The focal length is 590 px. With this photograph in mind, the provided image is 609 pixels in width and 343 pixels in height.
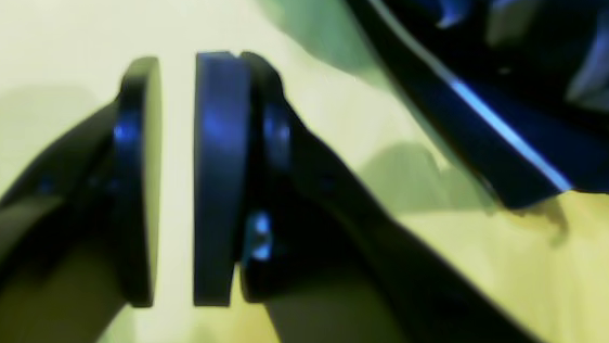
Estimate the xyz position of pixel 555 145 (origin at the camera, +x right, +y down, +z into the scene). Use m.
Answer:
(0.089, -0.010, 0.234)

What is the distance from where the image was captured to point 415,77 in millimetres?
234

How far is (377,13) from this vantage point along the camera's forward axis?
0.223 metres

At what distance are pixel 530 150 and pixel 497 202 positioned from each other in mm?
35

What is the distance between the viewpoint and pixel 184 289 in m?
0.171

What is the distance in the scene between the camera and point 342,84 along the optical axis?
221mm

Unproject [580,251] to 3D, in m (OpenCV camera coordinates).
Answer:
(0.119, 0.034, 0.290)

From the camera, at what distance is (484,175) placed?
24.7 centimetres

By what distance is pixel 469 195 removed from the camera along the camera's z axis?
0.252 metres

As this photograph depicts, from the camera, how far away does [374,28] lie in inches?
8.98

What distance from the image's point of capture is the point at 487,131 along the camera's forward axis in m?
0.235

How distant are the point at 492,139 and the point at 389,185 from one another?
0.139ft

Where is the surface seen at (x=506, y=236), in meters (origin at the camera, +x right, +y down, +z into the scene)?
(0.080, 0.026, 0.262)

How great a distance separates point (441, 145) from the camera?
24.7 centimetres
